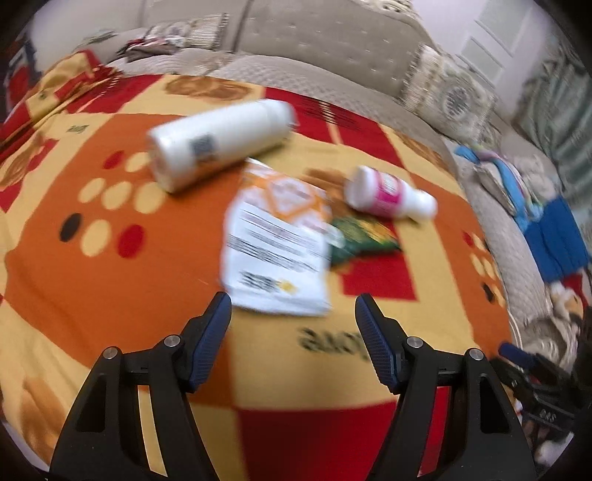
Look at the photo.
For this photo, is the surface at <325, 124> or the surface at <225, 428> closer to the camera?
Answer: The surface at <225, 428> is the nearer one.
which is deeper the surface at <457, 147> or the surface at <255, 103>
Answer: It's the surface at <457, 147>.
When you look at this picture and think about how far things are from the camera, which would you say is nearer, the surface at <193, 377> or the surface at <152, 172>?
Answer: the surface at <193, 377>
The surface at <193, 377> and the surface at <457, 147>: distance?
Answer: Around 1655 millimetres.
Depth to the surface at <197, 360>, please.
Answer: Its depth is about 69 millimetres.
